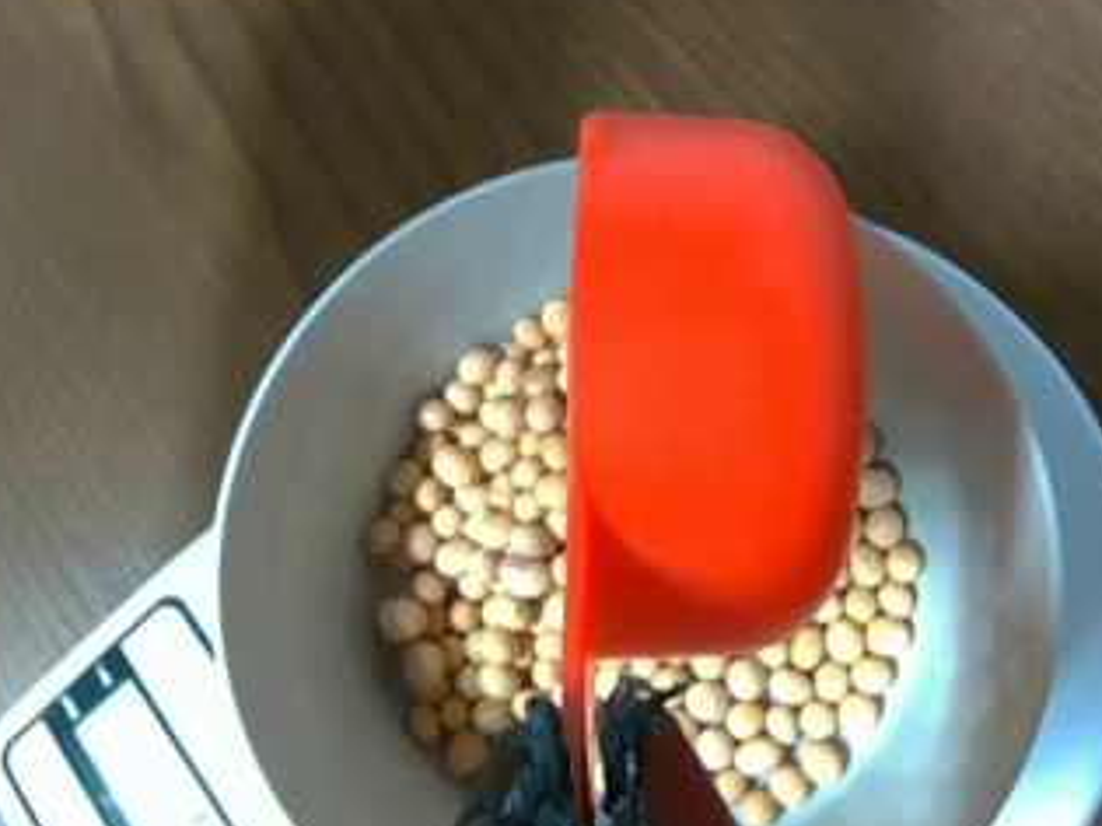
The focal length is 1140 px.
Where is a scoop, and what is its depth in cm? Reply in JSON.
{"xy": [718, 285], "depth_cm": 10.2}
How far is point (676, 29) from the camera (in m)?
0.273
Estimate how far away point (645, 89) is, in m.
0.270
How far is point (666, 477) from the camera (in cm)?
9.8
